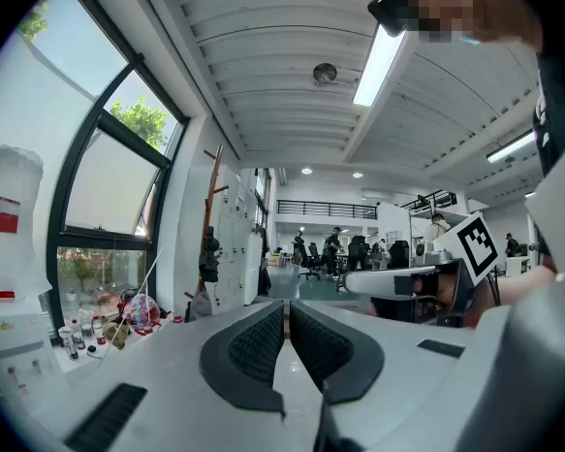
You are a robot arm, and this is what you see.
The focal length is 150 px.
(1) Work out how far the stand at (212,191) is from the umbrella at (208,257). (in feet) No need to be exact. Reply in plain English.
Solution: I'd say 1 ft.
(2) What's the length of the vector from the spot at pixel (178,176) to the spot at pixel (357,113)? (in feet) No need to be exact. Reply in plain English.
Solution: Just about 7 ft.
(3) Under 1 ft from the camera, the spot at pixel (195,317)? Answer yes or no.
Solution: no
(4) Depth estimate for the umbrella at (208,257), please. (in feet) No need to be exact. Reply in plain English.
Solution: Estimated at 2 ft.
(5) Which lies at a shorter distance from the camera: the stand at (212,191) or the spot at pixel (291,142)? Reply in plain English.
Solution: The nearer one is the stand at (212,191).
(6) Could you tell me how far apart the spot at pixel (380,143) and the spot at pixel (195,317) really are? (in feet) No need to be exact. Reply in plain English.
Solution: The distance is about 10 ft.
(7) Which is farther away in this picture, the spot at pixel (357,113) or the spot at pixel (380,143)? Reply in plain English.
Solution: The spot at pixel (380,143) is the farther one.
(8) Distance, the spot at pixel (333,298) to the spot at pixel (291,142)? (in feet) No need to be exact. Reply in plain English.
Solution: About 9 ft.
